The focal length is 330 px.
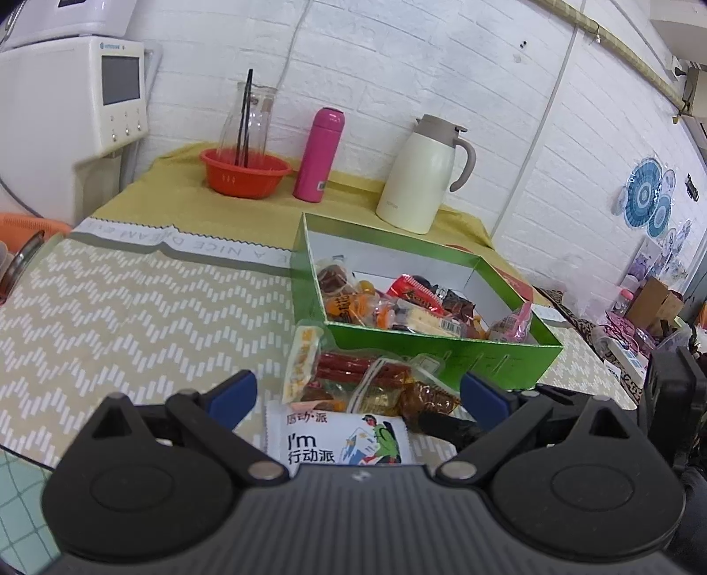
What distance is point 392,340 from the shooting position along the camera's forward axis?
241 mm

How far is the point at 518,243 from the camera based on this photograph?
3.066 ft

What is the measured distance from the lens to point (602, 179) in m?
0.859

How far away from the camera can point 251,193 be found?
547 millimetres

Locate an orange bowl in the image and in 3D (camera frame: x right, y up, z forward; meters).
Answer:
(242,175), at (-0.208, 0.203, 0.510)

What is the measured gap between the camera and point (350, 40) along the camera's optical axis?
0.549m

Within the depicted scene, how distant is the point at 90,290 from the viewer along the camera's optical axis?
237 mm

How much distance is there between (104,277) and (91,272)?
2.0 centimetres

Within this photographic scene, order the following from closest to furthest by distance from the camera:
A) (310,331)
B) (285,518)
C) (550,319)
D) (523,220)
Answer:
1. (285,518)
2. (310,331)
3. (550,319)
4. (523,220)

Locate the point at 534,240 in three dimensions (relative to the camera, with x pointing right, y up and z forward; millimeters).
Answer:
(544, 172, 942)

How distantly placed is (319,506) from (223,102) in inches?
29.47

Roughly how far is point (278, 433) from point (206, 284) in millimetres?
186

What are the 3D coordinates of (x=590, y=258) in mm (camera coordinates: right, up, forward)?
(869, 136, 1045)

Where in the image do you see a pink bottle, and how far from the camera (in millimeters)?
[319,155], 608 millimeters

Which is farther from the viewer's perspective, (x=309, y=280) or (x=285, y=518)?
(x=309, y=280)

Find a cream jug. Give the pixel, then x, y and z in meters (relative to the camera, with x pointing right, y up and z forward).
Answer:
[420, 172], at (0.116, 0.253, 0.647)

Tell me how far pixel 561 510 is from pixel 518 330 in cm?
29.9

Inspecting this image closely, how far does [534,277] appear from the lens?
1.031 meters

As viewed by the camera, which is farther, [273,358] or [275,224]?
[275,224]

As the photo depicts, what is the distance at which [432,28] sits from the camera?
554 mm
